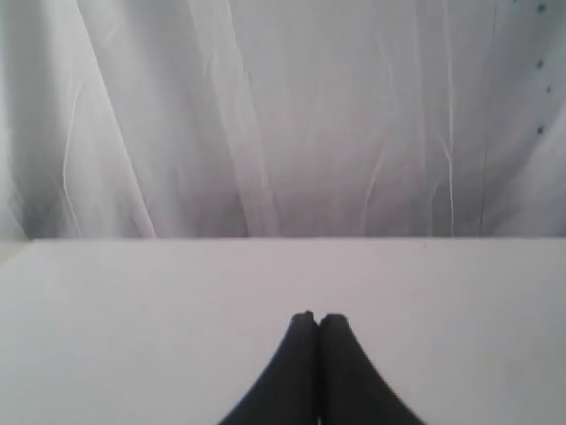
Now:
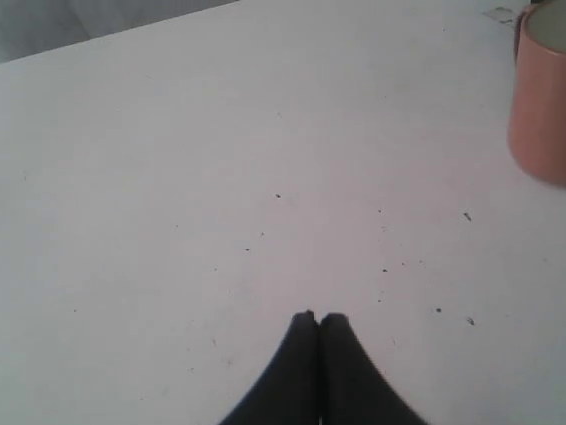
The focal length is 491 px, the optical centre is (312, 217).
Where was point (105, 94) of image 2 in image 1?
[259, 303]
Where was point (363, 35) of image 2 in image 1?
[483, 312]
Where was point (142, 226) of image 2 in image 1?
out of view
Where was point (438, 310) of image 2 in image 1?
out of view
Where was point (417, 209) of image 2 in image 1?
out of view
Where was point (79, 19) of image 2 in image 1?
[247, 219]
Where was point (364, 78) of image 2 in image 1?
[481, 362]
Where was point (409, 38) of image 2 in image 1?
[525, 330]
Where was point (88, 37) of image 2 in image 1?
[248, 233]
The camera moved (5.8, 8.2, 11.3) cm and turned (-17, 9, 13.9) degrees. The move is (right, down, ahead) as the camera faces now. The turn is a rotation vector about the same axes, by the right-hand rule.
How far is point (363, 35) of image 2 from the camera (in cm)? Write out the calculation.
In image 1: (483, 312)
Lens distortion: small
With the camera's turn undone = (483, 312) rotated by (17, -9, -13.9) degrees = (400, 132)
Shift in y = 132 − 35 = 97 px
Pixels from centre = 132 − 217 = -85 px
Depth = (focal length × move down − pixels from centre × move ahead) / shift = (491 × 8.2 − (-85) × 11.3) / 97 = (4026.2 − (-960.5)) / 97 = 4986.7 / 97 = 51.4 cm
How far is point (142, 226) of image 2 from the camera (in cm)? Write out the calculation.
In image 1: out of view, so can't triangulate
Estimated depth ≈ 36.1 cm
